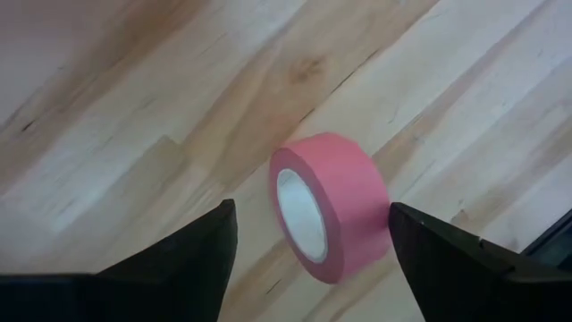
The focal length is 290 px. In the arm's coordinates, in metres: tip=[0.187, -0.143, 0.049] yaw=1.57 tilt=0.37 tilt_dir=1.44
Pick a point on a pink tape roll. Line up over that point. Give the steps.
Pink tape roll: pixel (328, 190)
Where the gripper would land: (315, 214)
Offset right in the picture: about 0.001 m
Offset up in the picture: about 0.013 m
Picture right, in the arm's axes = (cos(yaw), sin(yaw)) = (cos(1.57), sin(1.57)) = (0.001, 1.000)
Picture up, in the arm's axes = (-sin(yaw), cos(yaw)) = (-1.000, 0.001)
Move = offset right * picture right + offset up * picture up = 0.001 * (0.001, 1.000) + 0.013 * (-1.000, 0.001) = (-0.013, 0.001) m
Target = tip + move = (0.187, -0.143) + (-0.013, 0.001) = (0.174, -0.142) m
Distance to move = sqrt((-0.013)^2 + 0.001^2) = 0.013 m
Already lined up (within 0.02 m)? 0.013 < 0.02, so yes
